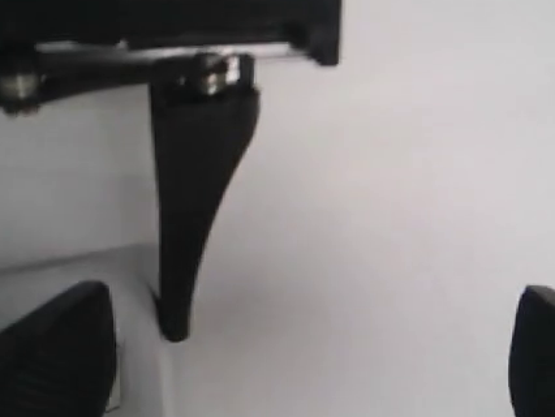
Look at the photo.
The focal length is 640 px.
| 3D distance between point (x=143, y=160) and point (x=495, y=189) | 12.4 cm |
| range point (x=529, y=168) to point (x=291, y=206) | 8.8 cm |
| depth to point (x=143, y=160) | 22.4 cm |
| camera-to-point (x=360, y=263) distance | 21.3 cm |
| camera range to point (x=291, y=206) | 21.9 cm |
| distance between point (x=360, y=263) and point (x=497, y=339) | 4.9 cm |
